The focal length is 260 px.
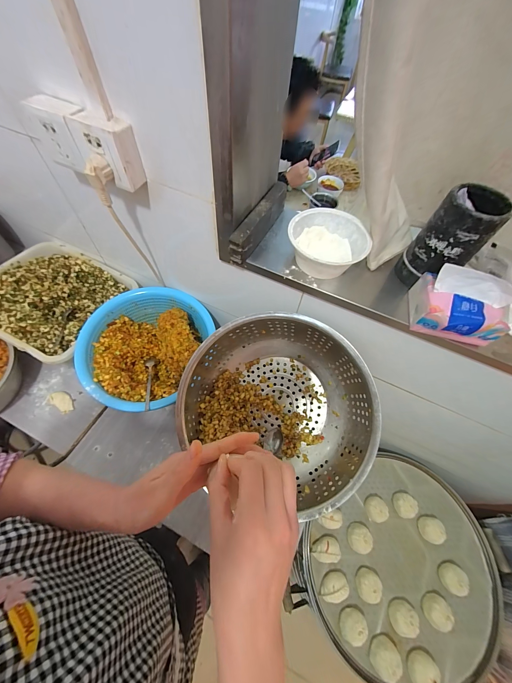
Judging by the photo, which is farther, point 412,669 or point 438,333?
point 412,669

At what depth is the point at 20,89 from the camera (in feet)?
1.399

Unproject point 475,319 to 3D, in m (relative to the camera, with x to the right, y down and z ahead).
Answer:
(0.330, -0.034, 0.383)

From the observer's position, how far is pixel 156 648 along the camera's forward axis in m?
0.275

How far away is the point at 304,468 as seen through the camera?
57.1cm

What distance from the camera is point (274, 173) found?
501 millimetres

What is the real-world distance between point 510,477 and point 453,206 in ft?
2.714

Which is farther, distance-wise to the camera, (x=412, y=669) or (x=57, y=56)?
(x=412, y=669)

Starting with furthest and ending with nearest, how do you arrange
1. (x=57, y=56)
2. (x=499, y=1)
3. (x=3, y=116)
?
(x=3, y=116) > (x=57, y=56) > (x=499, y=1)

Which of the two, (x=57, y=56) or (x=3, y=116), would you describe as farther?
(x=3, y=116)

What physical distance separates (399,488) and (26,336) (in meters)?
1.166

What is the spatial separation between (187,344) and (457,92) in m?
0.637

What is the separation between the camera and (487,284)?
37.9 cm

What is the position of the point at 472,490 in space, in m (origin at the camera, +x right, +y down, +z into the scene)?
(0.797, 0.545, 0.935)

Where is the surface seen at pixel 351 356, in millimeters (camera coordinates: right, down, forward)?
(186, 29, 497)

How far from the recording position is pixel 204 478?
12.08 inches

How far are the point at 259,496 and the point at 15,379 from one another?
812 millimetres

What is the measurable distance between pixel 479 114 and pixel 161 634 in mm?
783

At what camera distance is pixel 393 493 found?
2.730 feet

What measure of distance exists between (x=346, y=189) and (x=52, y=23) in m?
1.360

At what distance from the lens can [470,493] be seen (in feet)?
3.127

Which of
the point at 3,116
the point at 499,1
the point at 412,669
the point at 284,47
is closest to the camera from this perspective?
the point at 499,1

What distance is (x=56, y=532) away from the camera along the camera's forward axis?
0.278m
